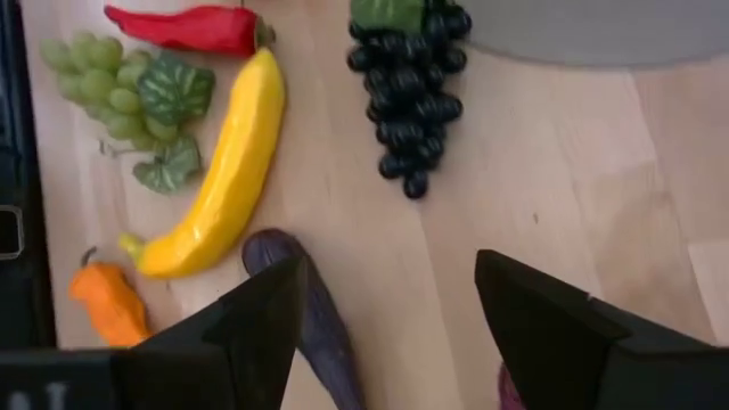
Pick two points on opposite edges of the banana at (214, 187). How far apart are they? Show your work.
True size ≈ 16.2 cm
Edge pixels: (151, 276), (284, 91)
Size in pixels = √((284 − 151)² + (276 − 91)²) = 228 px
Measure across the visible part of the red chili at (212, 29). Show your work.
True size ≈ 11.8 cm
Edge pixels: (118, 25), (273, 33)
Size in pixels = √((273 − 118)² + (33 − 25)²) = 155 px
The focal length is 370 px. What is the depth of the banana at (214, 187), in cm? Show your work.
Distance = focal length × true size ÷ size in pixels = 370 × 16.2 ÷ 228 = 26.3 cm
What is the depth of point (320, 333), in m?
0.23
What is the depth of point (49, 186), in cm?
32.9
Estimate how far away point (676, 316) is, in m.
0.20
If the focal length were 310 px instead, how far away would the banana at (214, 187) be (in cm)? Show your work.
Distance = focal length × true size ÷ size in pixels = 310 × 16.2 ÷ 228 = 22.0 cm
